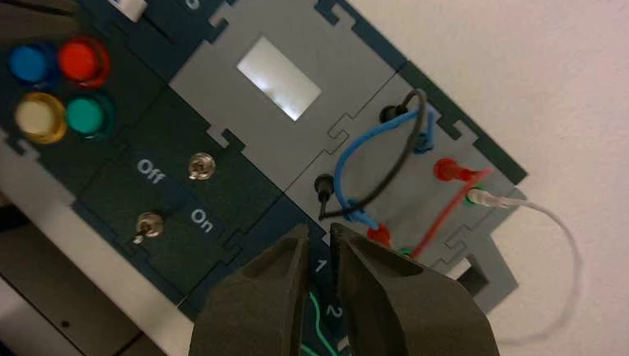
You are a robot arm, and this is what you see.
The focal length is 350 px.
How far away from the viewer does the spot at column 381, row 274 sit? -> roughly 9.0 cm
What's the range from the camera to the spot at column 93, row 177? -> roughly 22.6 cm
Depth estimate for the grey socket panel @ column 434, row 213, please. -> roughly 21.9 cm
